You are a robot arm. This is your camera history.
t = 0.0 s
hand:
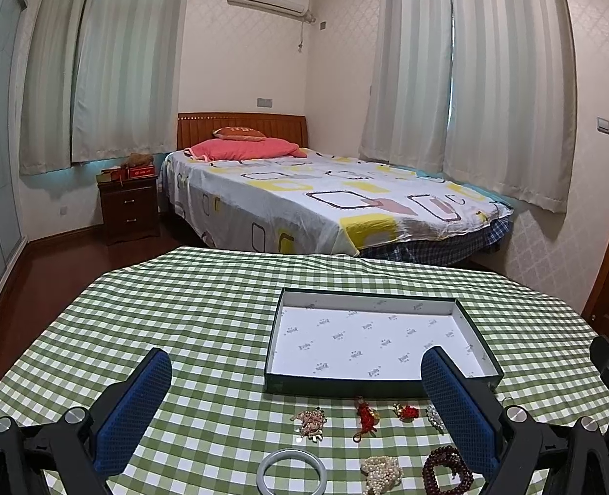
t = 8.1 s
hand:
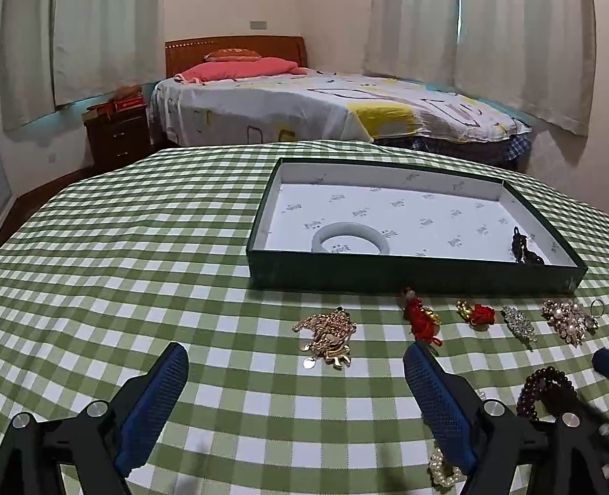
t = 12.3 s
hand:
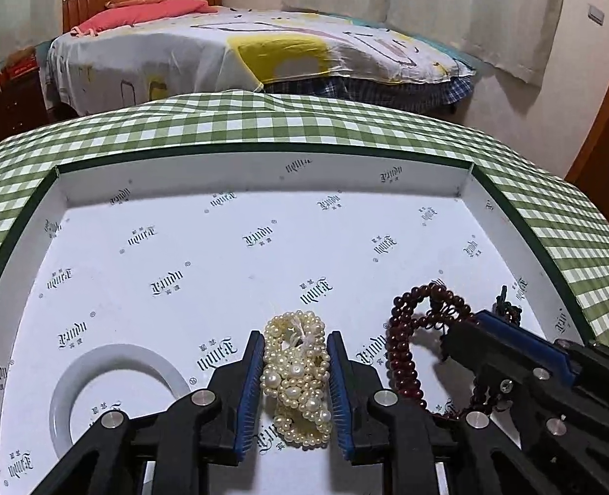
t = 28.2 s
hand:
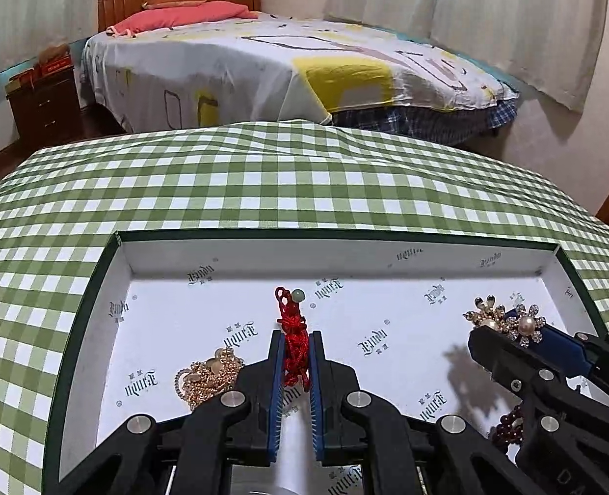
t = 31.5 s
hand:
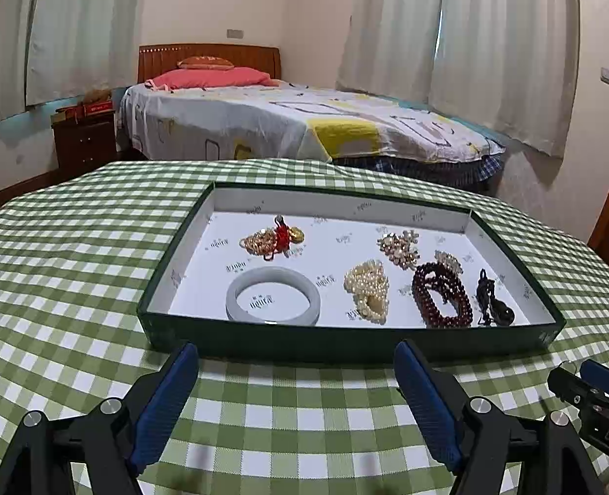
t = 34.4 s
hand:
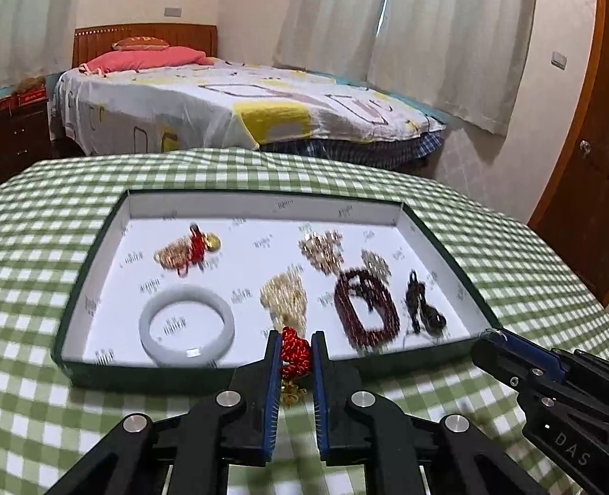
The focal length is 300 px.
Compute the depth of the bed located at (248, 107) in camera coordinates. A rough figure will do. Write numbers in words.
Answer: fifty-five centimetres
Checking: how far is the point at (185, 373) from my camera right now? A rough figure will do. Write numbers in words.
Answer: fourteen centimetres
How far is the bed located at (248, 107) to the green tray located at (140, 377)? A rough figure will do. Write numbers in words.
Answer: fifty-five centimetres
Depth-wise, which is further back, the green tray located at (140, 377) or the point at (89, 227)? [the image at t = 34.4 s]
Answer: the point at (89, 227)
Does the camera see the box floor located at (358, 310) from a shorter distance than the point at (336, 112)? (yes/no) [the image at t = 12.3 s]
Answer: yes
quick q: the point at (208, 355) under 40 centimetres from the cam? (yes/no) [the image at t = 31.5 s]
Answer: yes
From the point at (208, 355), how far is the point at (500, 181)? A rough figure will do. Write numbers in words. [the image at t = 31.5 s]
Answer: one hundred eighty-four centimetres
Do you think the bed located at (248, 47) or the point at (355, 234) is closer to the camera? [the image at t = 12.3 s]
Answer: the point at (355, 234)
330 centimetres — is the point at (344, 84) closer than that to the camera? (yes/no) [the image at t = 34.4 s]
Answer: yes
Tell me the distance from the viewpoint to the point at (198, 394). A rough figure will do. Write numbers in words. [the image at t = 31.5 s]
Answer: fifteen centimetres
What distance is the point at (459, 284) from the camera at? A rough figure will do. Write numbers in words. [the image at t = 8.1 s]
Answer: twenty-two centimetres
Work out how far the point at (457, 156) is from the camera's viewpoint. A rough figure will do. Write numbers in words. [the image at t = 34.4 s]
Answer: one hundred fifty-five centimetres
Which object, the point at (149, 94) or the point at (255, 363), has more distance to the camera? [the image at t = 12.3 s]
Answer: the point at (149, 94)
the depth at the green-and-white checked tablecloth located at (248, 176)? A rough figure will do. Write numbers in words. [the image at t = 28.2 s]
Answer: twenty-five centimetres
